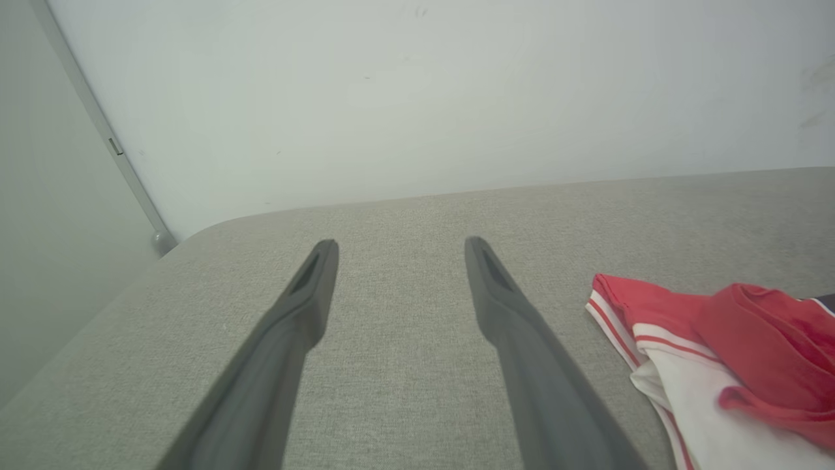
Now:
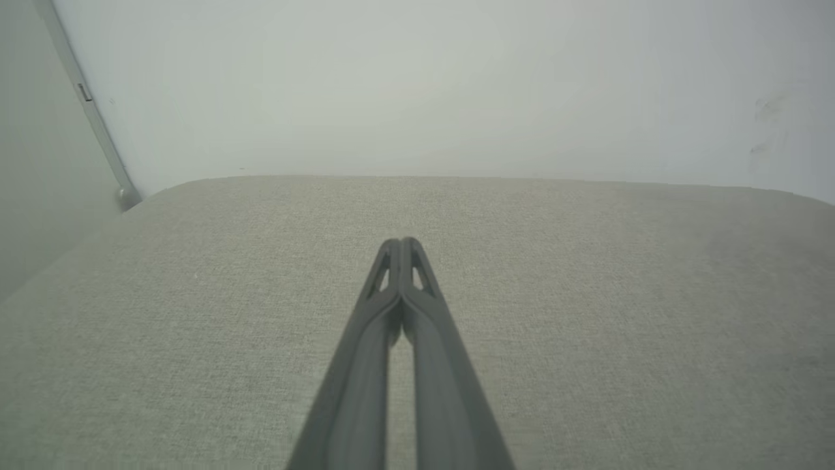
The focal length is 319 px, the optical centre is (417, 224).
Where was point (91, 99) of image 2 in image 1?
[122, 152]
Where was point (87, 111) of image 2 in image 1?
[119, 164]
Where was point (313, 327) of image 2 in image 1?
[344, 378]
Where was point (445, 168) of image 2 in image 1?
[468, 181]
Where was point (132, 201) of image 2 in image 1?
[168, 245]
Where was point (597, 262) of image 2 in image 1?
[648, 276]
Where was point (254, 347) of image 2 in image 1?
hidden
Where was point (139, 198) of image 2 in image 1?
[175, 242]
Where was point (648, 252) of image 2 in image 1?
[705, 259]
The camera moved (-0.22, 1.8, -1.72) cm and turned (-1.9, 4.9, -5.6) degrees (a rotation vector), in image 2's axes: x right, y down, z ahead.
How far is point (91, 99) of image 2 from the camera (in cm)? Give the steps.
Match in image 1: (122, 152)
Lens distortion: too large to triangulate
Estimated depth: about 62.5 cm
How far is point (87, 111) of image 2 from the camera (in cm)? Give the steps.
Match in image 1: (119, 164)
Lens distortion: too large to triangulate
Estimated depth: about 61.6 cm
